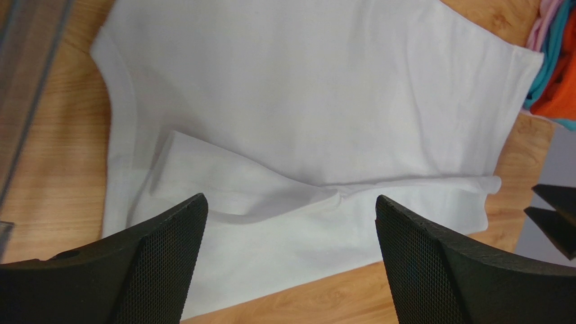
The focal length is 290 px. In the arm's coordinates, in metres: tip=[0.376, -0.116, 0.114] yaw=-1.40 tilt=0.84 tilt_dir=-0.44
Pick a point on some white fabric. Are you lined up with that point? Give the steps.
White fabric: pixel (303, 106)
Going straight down, the gripper lands at: (221, 163)
Error right in the picture ≈ 0.078 m
Error up in the picture ≈ 0.044 m
Picture right, in the arm's axes = (cos(yaw), sin(yaw)) = (cos(-1.40), sin(-1.40)) = (0.170, -0.985)
Picture up, in the arm's axes = (-sin(yaw), cos(yaw)) = (0.985, 0.170)
Move = error right × picture right + error up × picture up = 0.078 × (0.170, -0.985) + 0.044 × (0.985, 0.170) = (0.057, -0.069) m
Target = tip + move = (0.376, -0.116) + (0.057, -0.069) = (0.433, -0.185) m
Length of the move = √(0.057² + (-0.069)²) = 0.089 m
Lined up (within 0.02 m)? 0.089 ≥ 0.02, so no
